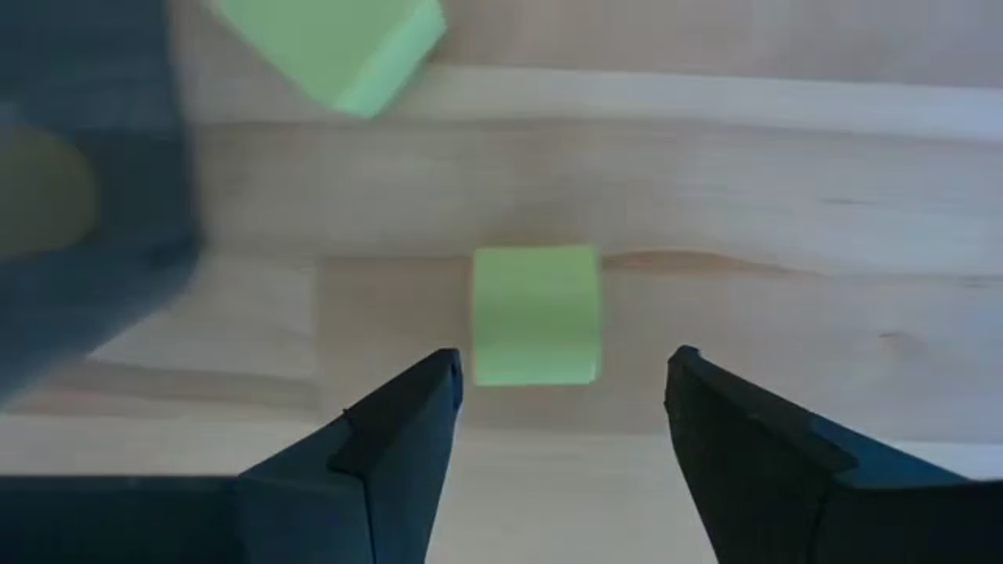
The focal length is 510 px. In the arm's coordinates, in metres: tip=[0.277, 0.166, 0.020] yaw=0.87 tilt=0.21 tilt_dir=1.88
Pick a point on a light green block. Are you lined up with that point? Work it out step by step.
Light green block: pixel (535, 314)
Where the gripper would land: (541, 357)
Offset right in the image ≈ -0.001 m
Offset up in the image ≈ 0.011 m
Image right, in the arm's axes = (cos(yaw), sin(yaw)) = (cos(0.87), sin(0.87)) = (0.645, 0.764)
Image up, in the arm's axes = (-sin(yaw), cos(yaw)) = (-0.764, 0.645)
Move = offset right × image right + offset up × image up = -0.001 × (0.645, 0.764) + 0.011 × (-0.764, 0.645) = (-0.009, 0.006) m
Target = tip + move = (0.277, 0.166) + (-0.009, 0.006) = (0.268, 0.172) m
Length of the move = √((-0.009)² + 0.006²) = 0.011 m
Lined up (within 0.02 m)? 0.011 < 0.02, so yes
